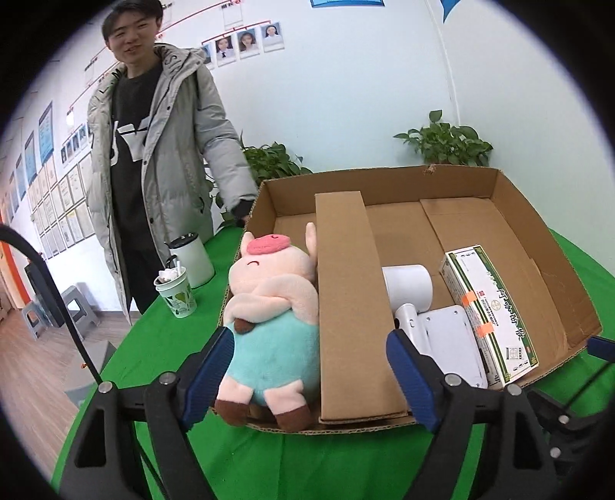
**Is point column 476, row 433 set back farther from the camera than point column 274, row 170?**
no

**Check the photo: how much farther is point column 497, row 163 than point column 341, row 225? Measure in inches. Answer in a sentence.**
Point column 497, row 163 is farther by 18.0 in.

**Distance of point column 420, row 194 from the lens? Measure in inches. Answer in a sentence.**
Point column 420, row 194 sits about 15.1 in away.

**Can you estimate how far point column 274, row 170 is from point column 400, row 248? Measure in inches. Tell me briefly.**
Estimated: 26.2 in.

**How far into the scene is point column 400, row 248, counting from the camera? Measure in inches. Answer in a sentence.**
That's 12.8 in.

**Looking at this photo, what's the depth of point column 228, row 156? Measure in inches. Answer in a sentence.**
I'd estimate 19.4 in.

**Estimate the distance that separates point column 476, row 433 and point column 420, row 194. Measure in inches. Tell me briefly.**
approx 15.2 in

